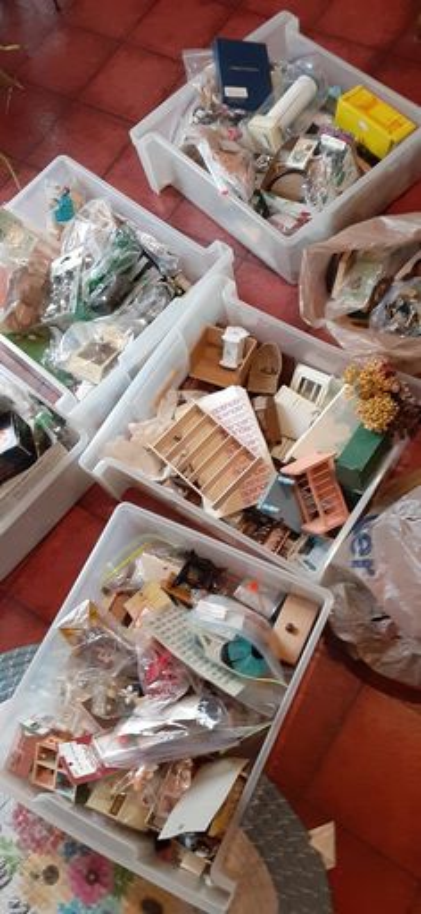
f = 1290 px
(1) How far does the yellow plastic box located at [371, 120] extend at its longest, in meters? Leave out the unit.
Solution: 0.12
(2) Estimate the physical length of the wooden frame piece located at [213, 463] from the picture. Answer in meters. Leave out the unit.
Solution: 0.17
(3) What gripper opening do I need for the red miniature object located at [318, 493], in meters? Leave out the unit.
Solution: 0.07
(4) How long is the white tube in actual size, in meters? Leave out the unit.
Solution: 0.14
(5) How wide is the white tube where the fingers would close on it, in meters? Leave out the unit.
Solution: 0.04
